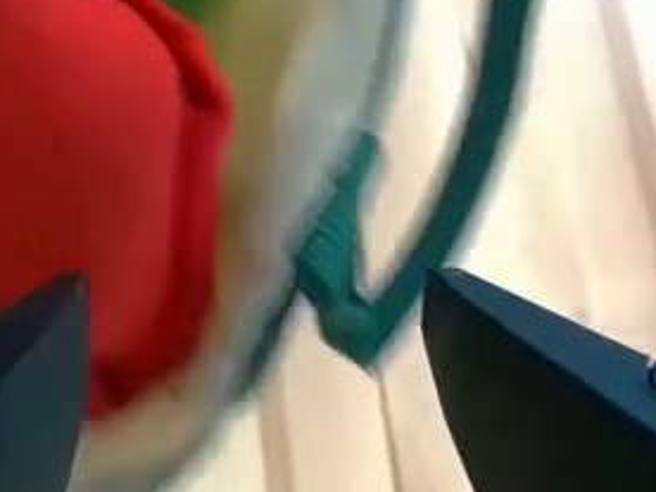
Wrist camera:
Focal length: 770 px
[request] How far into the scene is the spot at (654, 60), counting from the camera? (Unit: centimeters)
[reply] Around 33.3 centimeters.
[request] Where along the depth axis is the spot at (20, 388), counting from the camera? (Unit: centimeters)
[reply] Around 7.3 centimeters.
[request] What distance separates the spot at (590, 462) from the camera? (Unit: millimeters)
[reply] Around 77 millimeters.
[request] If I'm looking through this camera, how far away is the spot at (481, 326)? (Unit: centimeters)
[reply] Around 9.5 centimeters.
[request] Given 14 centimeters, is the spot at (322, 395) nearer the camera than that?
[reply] Nope.
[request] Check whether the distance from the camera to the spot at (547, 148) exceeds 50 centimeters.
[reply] Nope.
